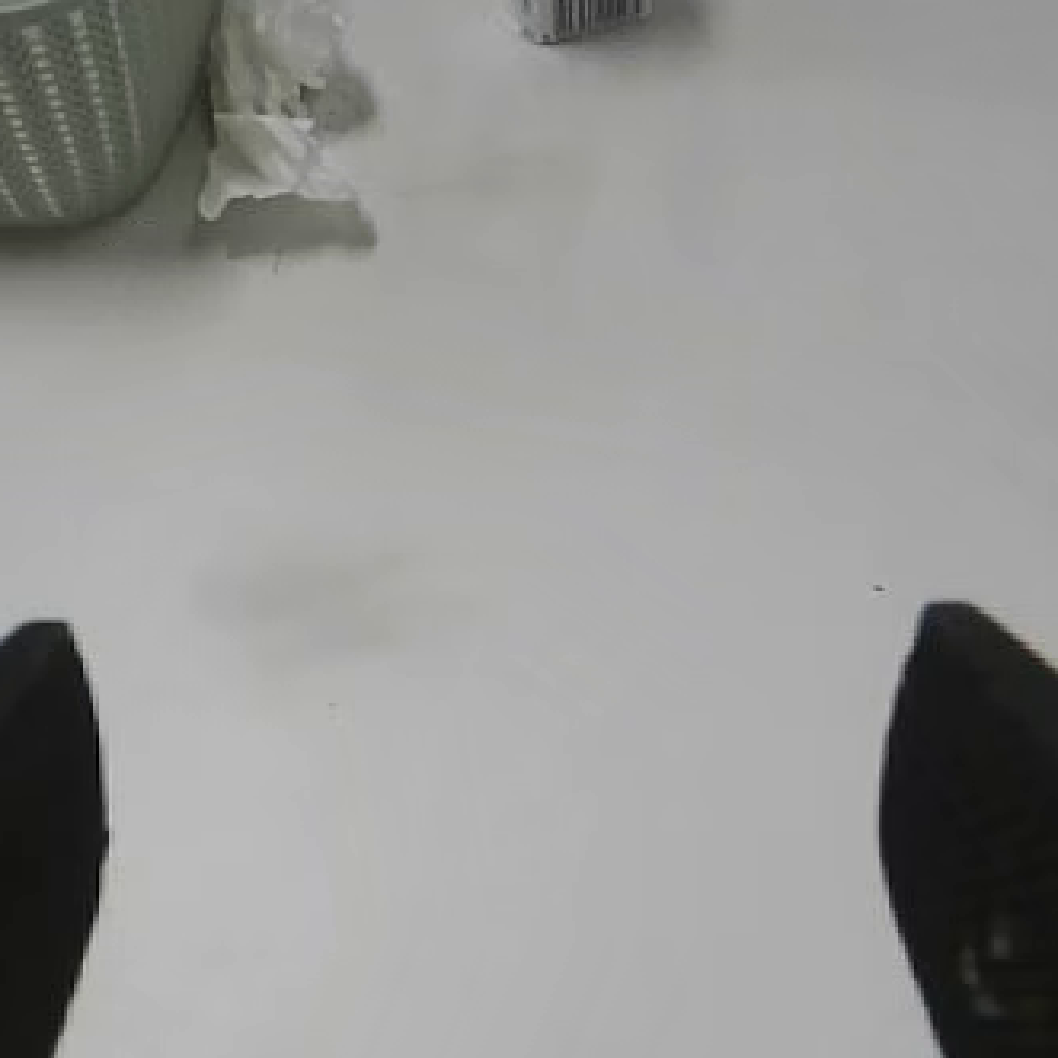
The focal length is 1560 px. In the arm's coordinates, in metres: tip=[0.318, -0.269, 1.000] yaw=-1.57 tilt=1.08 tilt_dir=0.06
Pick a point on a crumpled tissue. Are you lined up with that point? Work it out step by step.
Crumpled tissue: pixel (270, 91)
Going straight down, the gripper lands: below the image
Error right in the image ≈ -0.084 m
Error up in the image ≈ 0.311 m
Image right, in the arm's axes = (cos(yaw), sin(yaw)) = (cos(-1.57), sin(-1.57)) = (0.001, -1.000)
Image up, in the arm's axes = (-sin(yaw), cos(yaw)) = (1.000, 0.001)
Move = error right × image right + error up × image up = -0.084 × (0.001, -1.000) + 0.311 × (1.000, 0.001) = (0.311, 0.084) m
Goal = tip + move = (0.318, -0.269) + (0.311, 0.084) = (0.629, -0.185) m
Distance to move = √(0.311² + 0.084²) = 0.322 m
Lined up (within 0.02 m)? 0.322 ≥ 0.02, so no
